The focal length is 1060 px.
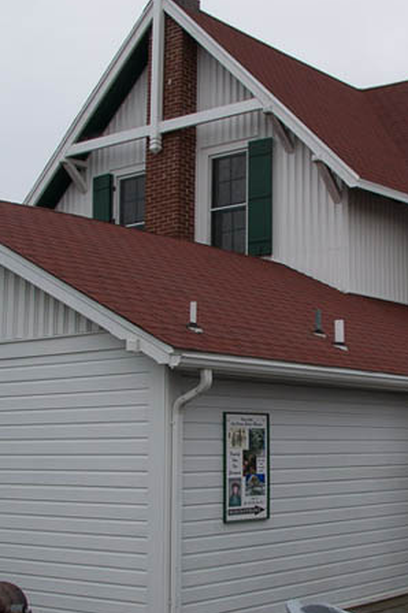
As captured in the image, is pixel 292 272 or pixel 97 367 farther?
pixel 292 272

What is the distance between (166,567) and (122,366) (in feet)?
5.97

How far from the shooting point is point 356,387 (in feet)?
38.3

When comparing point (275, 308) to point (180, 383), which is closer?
point (180, 383)

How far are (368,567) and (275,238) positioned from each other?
5.81m

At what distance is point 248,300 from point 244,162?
199 inches

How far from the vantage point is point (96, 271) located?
10526 mm

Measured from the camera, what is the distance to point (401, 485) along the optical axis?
12.5 meters

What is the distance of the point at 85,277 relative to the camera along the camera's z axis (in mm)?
10151

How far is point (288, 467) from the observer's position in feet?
34.6

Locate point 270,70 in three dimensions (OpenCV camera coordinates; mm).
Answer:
(1055, -3716, 16923)

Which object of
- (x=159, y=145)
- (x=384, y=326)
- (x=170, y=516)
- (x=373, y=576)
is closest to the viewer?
(x=170, y=516)

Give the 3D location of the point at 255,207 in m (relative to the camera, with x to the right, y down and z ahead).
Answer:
(0.78, -1.49, 16.10)

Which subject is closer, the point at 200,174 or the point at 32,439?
the point at 32,439

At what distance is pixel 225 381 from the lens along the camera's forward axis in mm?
9829

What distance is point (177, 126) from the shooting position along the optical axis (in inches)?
654

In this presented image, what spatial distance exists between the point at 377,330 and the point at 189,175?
14.8ft

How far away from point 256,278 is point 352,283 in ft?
8.09

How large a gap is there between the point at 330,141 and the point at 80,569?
26.6 ft

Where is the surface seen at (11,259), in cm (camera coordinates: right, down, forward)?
(-183, -45, 1032)

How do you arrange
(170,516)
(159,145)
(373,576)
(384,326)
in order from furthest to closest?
(159,145) → (384,326) → (373,576) → (170,516)

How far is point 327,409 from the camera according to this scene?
444 inches

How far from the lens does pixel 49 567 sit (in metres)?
10.0
